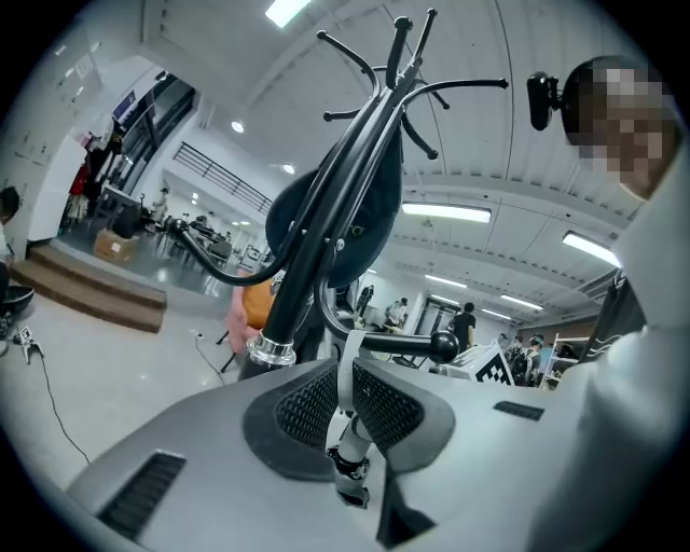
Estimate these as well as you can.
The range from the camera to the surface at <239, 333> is 121.0 cm.
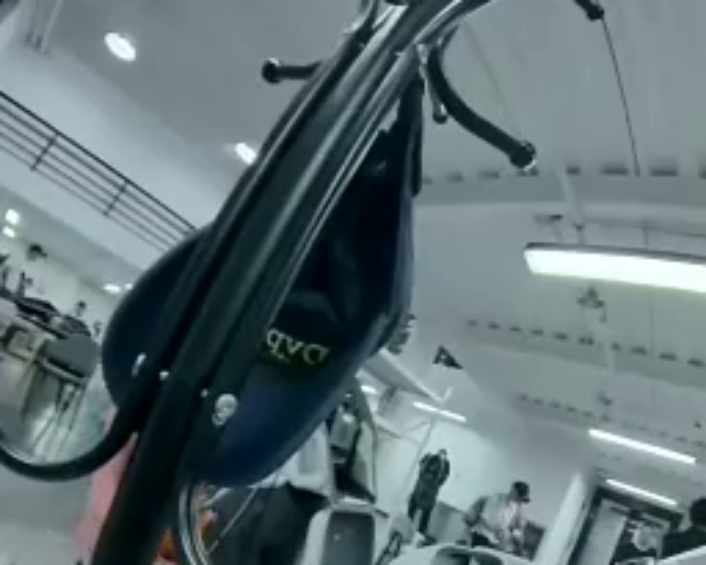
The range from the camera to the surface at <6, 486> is 190.4 cm.
